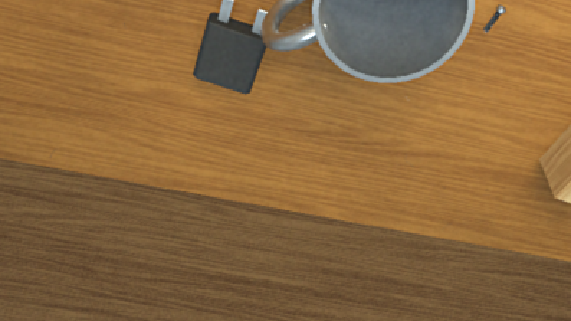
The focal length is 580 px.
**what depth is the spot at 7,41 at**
approximately 40.4 cm

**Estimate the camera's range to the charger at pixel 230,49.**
approximately 37.8 cm

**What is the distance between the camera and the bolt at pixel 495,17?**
approximately 36.3 cm

